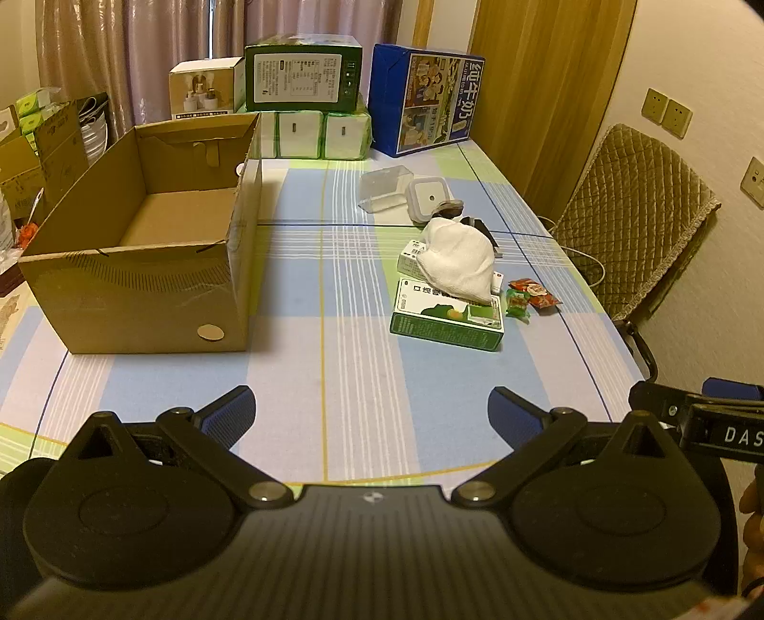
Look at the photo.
Does the white cloth at pixel (457,259) appear to the left or to the right of the brown cardboard box at pixel (142,259) in the frame?
Answer: right
Keeping the green-and-white box at pixel (425,313) where it is, which way must the brown cardboard box at pixel (142,259) be moved to reach it, right or left?
Answer: right
Would you say the white cloth at pixel (457,259) is narrower than 10 cm?
Answer: Yes.
Moving the green-and-white box at pixel (425,313) so it sits at the brown cardboard box at pixel (142,259): farther from the camera, or closer to the camera?
Answer: closer
Is the brown cardboard box at pixel (142,259) a place that the white cloth at pixel (457,259) reaches by moving closer to the camera or farther from the camera?
Answer: closer
